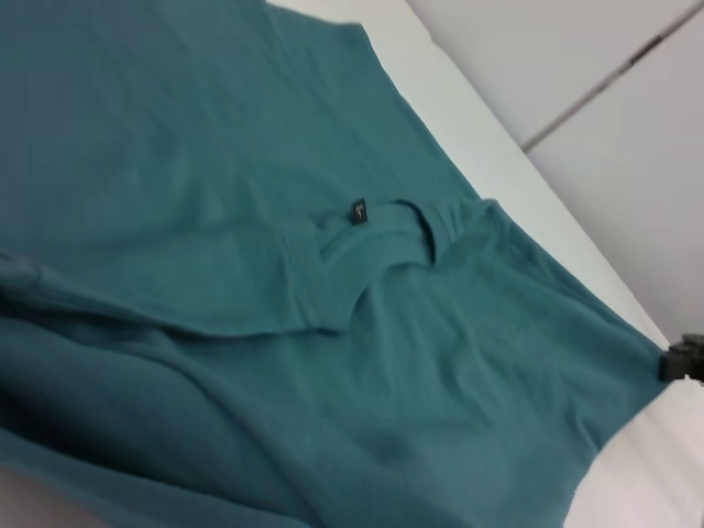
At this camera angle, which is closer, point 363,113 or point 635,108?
point 363,113

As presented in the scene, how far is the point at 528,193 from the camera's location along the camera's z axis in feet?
2.506

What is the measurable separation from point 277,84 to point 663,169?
0.531m

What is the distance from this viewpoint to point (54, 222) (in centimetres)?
25.8

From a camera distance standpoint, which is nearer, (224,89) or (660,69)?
(224,89)

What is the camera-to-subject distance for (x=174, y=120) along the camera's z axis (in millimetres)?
352

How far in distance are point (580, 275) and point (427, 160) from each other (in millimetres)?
250

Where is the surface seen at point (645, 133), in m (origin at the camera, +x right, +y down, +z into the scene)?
(0.353, -0.159, 0.796)

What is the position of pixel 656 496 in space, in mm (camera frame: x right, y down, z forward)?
(223, 164, 485)

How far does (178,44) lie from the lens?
401mm

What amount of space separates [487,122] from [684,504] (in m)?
0.486

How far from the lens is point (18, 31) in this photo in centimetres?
30.5

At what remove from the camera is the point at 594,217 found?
0.838m

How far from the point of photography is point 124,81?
34.2 centimetres

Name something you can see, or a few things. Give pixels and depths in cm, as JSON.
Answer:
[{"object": "shirt", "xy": [276, 165], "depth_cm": 39.5}]

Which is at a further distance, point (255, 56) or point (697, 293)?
point (697, 293)

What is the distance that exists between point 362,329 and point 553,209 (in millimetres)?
519

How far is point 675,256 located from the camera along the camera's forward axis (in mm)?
799
